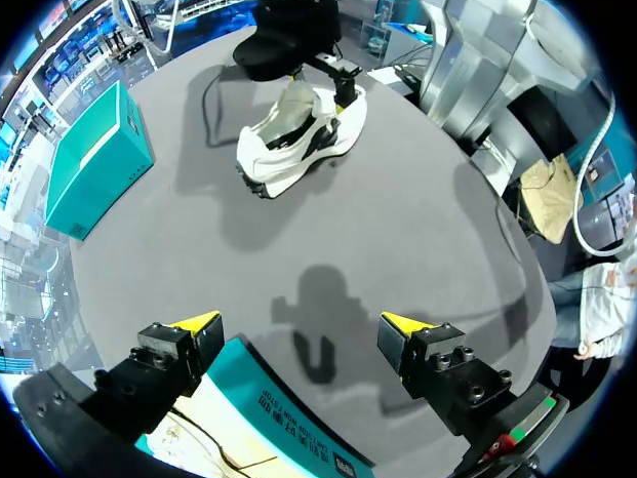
Tell me how far into the scene pixel 448,268 sits, measured from the camera. (in mm) Leave out the unit. -> 336
I want to know how far pixel 352,124 is from the shoe at 292,147. (in mm) Leave out the unit. -> 141
Give the depth of the shoe at 292,147 relative to the camera. (in mm) Leave out the unit. -> 288
